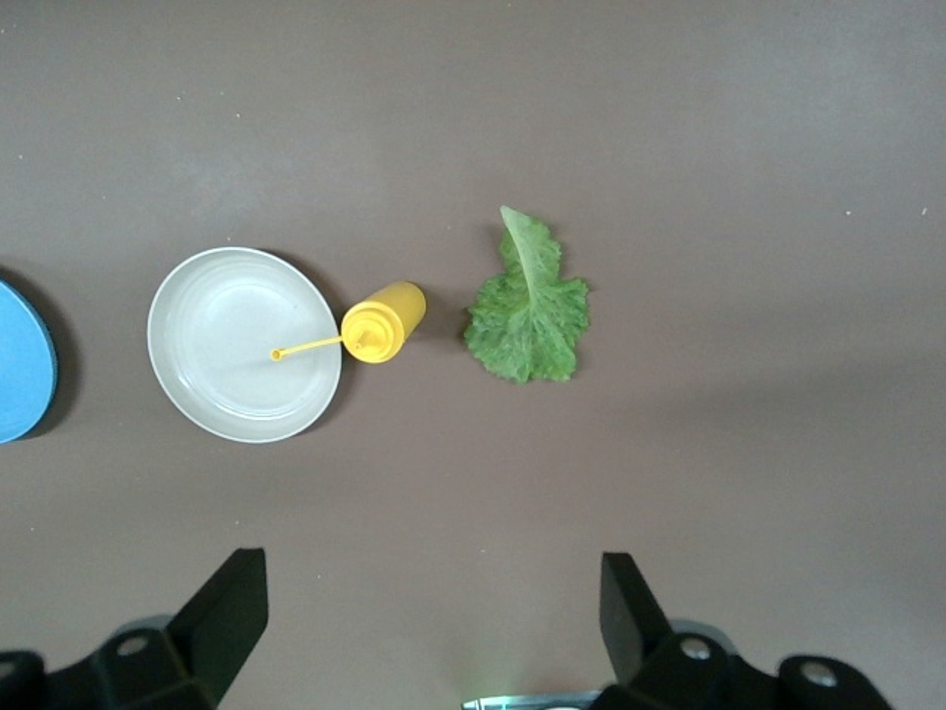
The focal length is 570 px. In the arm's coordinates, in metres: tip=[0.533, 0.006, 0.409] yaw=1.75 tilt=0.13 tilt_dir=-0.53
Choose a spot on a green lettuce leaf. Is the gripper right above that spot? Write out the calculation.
Green lettuce leaf: pixel (526, 326)
Where the gripper would land: (496, 331)
Gap right in the image ≈ 0.029 m
Gap up in the image ≈ 0.006 m
Image right, in the arm's axes = (cos(yaw), sin(yaw)) = (cos(1.75), sin(1.75)) = (-0.178, 0.984)
Image up, in the arm's axes = (-sin(yaw), cos(yaw)) = (-0.984, -0.178)
Move = gap right · image right + gap up · image up = 0.029 · (-0.178, 0.984) + 0.006 · (-0.984, -0.178) = (-0.011, 0.027) m
Goal = tip + move = (0.533, 0.006) + (-0.011, 0.027) = (0.522, 0.033) m
Length of the move = √((-0.011)² + 0.027²) = 0.029 m
Lined up (within 0.02 m)? 0.029 ≥ 0.02, so no
